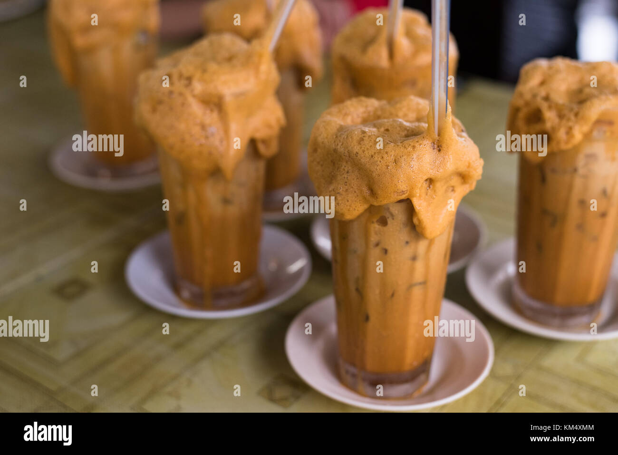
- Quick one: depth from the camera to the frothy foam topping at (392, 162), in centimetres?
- 65.4 centimetres
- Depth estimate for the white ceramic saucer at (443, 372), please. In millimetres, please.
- 757 millimetres
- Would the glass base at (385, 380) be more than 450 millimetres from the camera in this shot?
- Yes
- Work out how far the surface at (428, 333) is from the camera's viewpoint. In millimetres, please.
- 729 millimetres
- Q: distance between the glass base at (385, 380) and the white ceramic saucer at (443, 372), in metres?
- 0.046 metres
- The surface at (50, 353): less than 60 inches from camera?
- Yes
